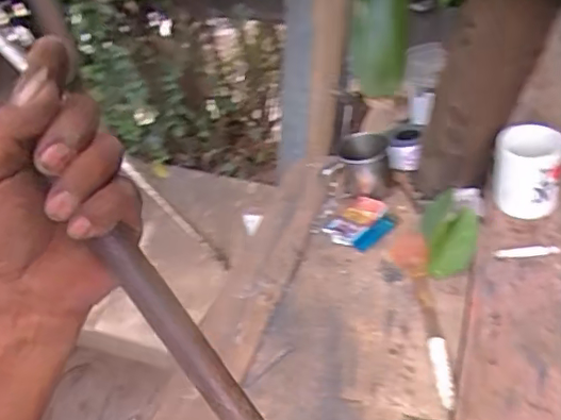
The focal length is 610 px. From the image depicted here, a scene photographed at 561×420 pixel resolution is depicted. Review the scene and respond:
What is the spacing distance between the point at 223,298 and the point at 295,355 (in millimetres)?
150

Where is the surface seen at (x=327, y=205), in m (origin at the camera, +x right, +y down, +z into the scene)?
(0.074, -0.006, 0.938)

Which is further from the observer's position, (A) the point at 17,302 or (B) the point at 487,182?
(B) the point at 487,182

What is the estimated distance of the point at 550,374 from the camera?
589mm

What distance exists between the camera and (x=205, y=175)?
193.3cm

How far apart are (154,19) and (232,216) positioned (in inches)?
27.86

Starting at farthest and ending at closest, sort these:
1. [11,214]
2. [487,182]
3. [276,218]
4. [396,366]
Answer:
[276,218]
[487,182]
[396,366]
[11,214]

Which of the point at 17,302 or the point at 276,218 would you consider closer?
the point at 17,302

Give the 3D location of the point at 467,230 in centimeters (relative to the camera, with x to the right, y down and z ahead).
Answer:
(24.9, 2.7, 78.3)

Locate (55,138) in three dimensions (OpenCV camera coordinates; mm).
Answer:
(-115, -37, 336)

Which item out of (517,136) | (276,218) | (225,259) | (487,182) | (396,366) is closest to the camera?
(396,366)

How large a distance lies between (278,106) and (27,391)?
76.76 inches

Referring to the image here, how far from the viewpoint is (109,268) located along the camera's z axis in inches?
14.04

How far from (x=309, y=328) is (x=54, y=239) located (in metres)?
0.451

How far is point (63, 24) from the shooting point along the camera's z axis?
73.27 inches

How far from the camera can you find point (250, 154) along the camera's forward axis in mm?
2065

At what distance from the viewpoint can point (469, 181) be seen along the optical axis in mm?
848

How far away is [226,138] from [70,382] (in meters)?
0.882

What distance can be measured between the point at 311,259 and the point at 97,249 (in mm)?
514

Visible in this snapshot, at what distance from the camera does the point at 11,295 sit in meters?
0.342

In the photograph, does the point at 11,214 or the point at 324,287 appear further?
the point at 324,287

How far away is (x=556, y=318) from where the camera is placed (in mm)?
630

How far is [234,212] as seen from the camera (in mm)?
1778
